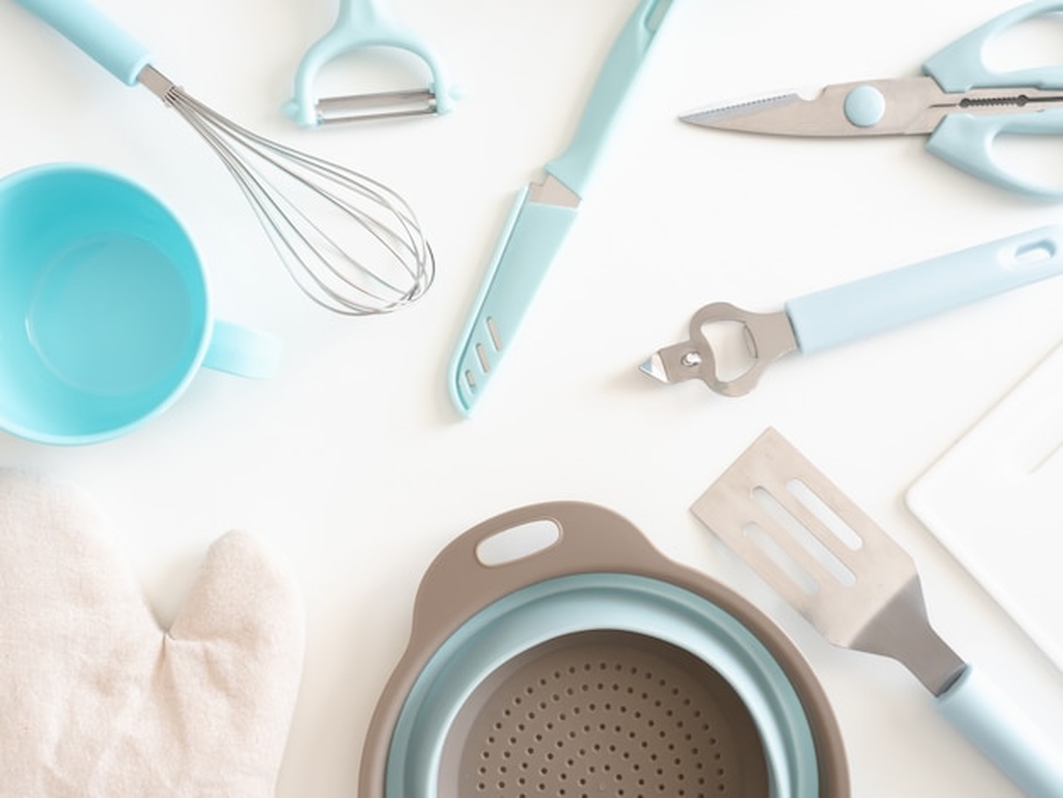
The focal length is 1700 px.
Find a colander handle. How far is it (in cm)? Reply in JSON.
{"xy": [552, 559], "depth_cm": 63.1}
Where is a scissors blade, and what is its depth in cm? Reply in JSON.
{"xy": [832, 111], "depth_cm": 66.5}
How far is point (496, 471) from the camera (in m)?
0.666
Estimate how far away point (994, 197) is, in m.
0.669
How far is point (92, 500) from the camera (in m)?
0.667
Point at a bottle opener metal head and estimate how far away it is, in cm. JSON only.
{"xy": [725, 364], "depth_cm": 66.9}
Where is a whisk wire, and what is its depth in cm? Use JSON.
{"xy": [328, 216], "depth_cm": 66.9}
